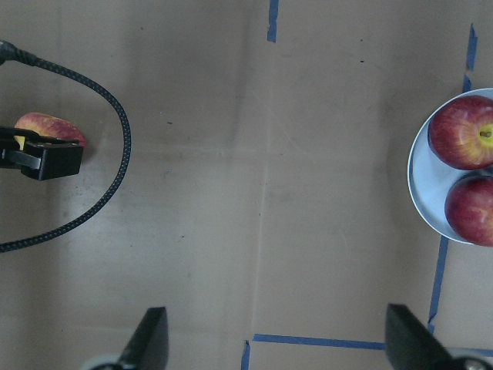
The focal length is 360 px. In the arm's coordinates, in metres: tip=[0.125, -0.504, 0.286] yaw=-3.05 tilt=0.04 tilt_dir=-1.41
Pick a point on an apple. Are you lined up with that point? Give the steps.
Apple: pixel (461, 127)
Spot straight below the gripper: (260, 217)
Gap right in the image ≈ 0.203 m
Gap up in the image ≈ 0.100 m
Image right, in the arm's axes = (cos(yaw), sin(yaw)) = (cos(-3.05), sin(-3.05)) = (-0.996, -0.091)
Image up, in the arm's axes = (-sin(yaw), cos(yaw)) = (0.091, -0.996)
Move = gap right * image right + gap up * image up = 0.203 * (-0.996, -0.091) + 0.100 * (0.091, -0.996) = (-0.193, -0.118) m
Goal = tip + move = (0.125, -0.504) + (-0.193, -0.118) = (-0.068, -0.622) m
Distance to move = sqrt((-0.193)^2 + (-0.118)^2) = 0.226 m
Lined up (within 0.02 m)? 0.226 >= 0.02, so no
